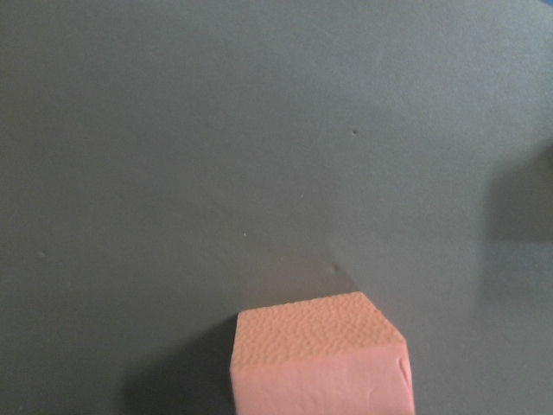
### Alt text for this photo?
A pinkish-orange block with a textured top sits on a plain grey surface.

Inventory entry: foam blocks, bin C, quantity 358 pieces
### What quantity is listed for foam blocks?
The listed quantity is 358 pieces.

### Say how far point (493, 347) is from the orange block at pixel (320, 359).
114 millimeters

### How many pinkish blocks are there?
Just one

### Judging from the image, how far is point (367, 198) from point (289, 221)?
39 millimeters

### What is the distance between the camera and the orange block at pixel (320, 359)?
132 millimeters

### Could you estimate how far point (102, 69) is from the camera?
181 millimeters

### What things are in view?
A pinkish-orange block on a grey surface, a dark thing at the right edge, and a bit of blue in the top right corner.

